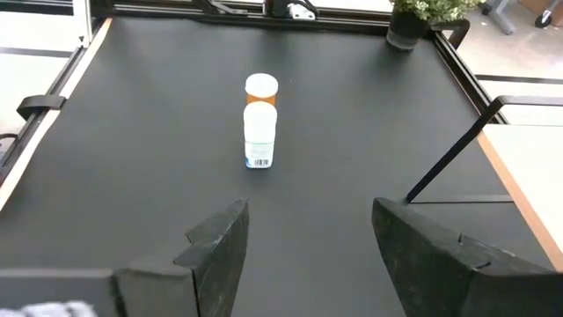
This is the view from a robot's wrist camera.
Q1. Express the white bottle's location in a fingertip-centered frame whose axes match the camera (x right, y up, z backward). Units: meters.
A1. (-0.037, 0.074, -0.232)

